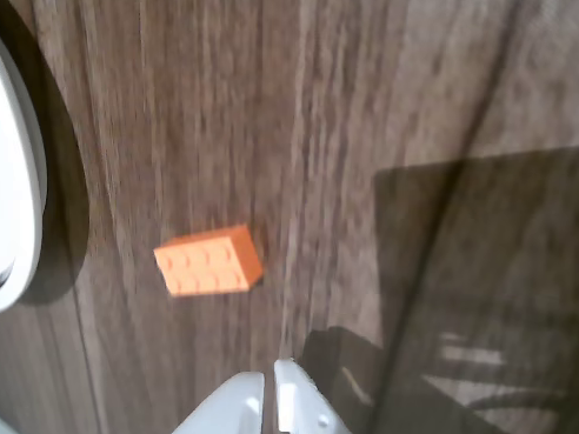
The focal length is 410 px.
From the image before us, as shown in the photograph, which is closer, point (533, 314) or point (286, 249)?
point (533, 314)

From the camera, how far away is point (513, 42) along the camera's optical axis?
0.302 feet

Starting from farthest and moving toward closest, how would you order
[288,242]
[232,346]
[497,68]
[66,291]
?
[66,291]
[232,346]
[288,242]
[497,68]

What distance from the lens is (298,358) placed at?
146 mm

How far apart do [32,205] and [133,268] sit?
0.049 metres

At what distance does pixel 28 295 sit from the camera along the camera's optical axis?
225 millimetres

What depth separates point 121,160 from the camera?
152 millimetres

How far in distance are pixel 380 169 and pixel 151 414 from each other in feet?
0.580

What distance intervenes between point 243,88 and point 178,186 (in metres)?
0.044

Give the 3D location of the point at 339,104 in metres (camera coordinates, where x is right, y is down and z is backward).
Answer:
(0.013, -0.029, -0.110)

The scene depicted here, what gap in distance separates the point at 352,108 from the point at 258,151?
3.1cm

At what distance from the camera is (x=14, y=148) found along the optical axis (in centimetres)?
13.6

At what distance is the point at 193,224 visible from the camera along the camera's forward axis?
0.482ft

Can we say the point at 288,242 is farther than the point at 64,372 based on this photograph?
No

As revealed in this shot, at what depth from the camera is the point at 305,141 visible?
4.63 inches

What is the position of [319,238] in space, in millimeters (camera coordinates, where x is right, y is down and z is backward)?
(9, 6, -126)

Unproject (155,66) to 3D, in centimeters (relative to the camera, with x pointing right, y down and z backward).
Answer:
(-4.4, -5.0, -13.0)

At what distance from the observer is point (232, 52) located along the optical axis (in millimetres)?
118

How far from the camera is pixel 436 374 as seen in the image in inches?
4.93

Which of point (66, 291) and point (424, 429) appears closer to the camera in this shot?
point (424, 429)

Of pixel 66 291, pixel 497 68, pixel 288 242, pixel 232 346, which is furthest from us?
pixel 66 291

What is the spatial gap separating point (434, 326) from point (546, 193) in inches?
1.74
